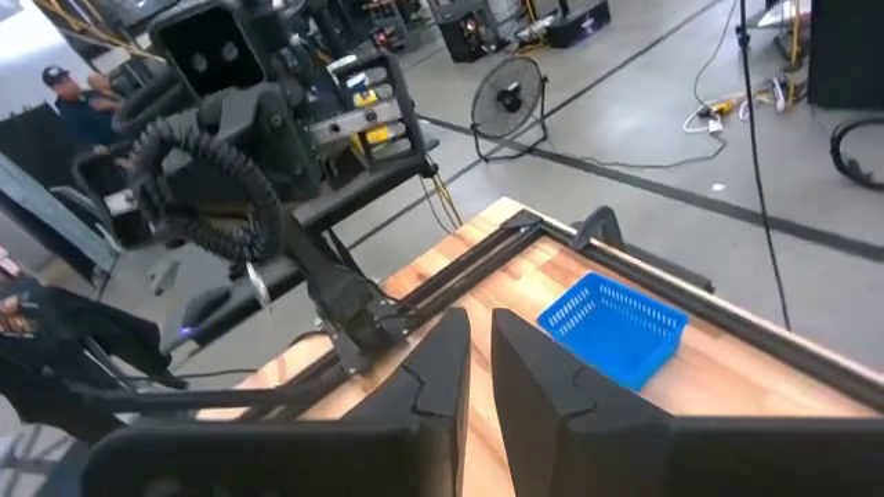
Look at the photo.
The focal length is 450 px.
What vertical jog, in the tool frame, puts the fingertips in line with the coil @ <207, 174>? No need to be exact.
Up by 2 cm.
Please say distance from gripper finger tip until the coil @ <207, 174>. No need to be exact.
Approximately 13 cm.
